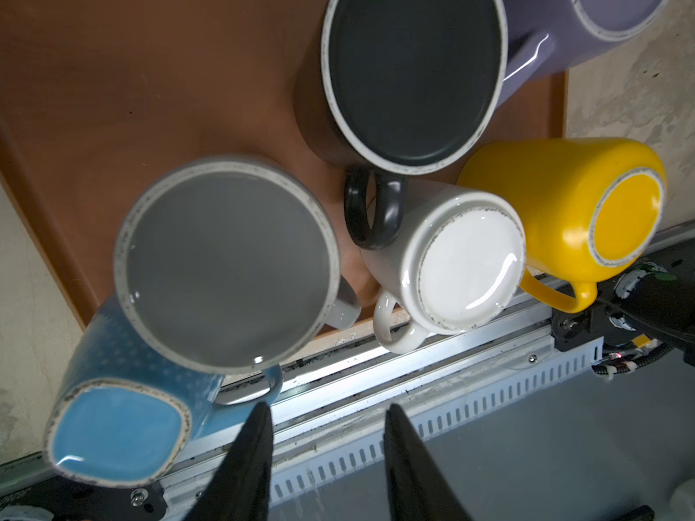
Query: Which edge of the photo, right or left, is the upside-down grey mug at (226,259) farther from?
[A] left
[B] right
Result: B
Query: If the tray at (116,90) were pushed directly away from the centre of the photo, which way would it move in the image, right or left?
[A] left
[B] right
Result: A
